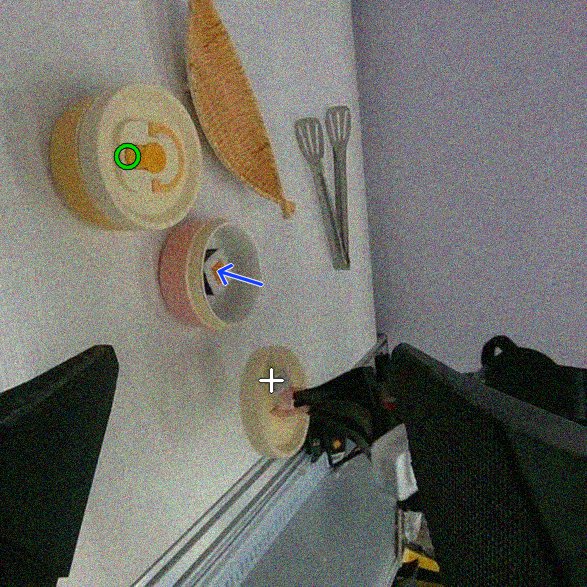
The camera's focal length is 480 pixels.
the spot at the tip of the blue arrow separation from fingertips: 360 millimetres
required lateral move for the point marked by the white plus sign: right
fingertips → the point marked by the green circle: 263 millimetres
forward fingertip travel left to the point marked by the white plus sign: 163 millimetres
